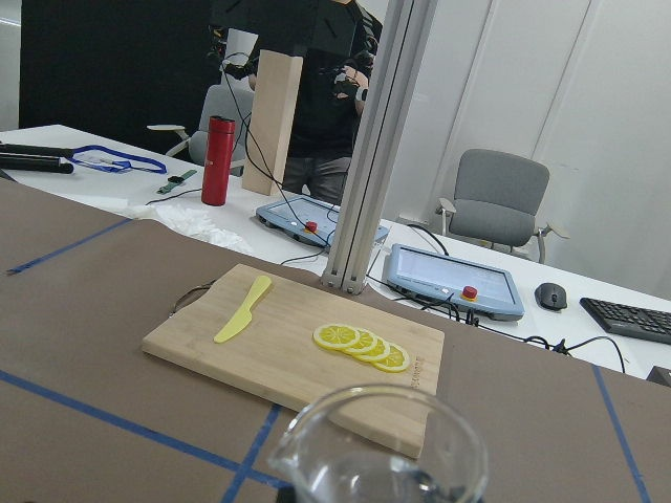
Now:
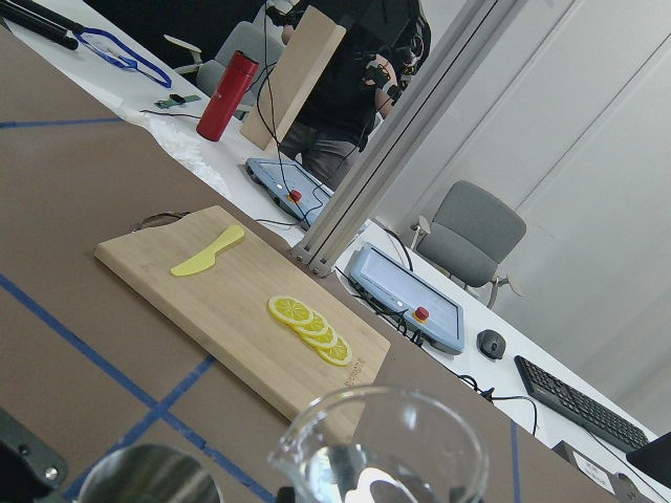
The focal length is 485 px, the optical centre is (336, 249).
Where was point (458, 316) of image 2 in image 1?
[508, 282]
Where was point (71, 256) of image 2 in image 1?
[123, 358]
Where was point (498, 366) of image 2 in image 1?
[565, 315]
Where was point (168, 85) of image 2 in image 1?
[163, 170]
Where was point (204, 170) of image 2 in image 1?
[220, 235]
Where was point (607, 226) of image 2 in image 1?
[629, 139]
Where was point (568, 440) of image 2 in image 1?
[662, 364]
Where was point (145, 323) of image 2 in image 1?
[206, 395]
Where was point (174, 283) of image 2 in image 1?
[221, 350]
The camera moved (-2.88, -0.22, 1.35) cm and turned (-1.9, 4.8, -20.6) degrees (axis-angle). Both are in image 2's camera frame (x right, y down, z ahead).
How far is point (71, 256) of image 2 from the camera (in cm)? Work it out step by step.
Same point in image 1: (123, 358)
Lens distortion: small
Corrected for the turn = (123, 358) rotated by (1.9, -4.8, 20.6) degrees = (51, 254)
Shift in x = 51 − 71 = -20 px
Pixels from centre = 51 − 336 = -285 px
Depth = (focal length × move right − pixels from centre × move ahead) ÷ shift = (485 × (-2.88) − (-285) × 1.35) ÷ (-20) = (-1396.8 − (-384.75)) ÷ (-20) = -1012.05 ÷ (-20) = 50.6 cm
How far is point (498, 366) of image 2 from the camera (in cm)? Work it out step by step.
Same point in image 1: (565, 315)
Lens distortion: small
Corrected for the turn = (565, 315) rotated by (1.9, -4.8, 20.6) degrees = (484, 363)
Shift in x = 484 − 498 = -14 px
Pixels from centre = 484 − 336 = 148 px
Depth = (focal length × move right − pixels from centre × move ahead) ÷ shift = (485 × (-2.88) − 148 × 1.35) ÷ (-14) = (-1396.8 − 199.8) ÷ (-14) = -1596.6 ÷ (-14) = 114.0 cm
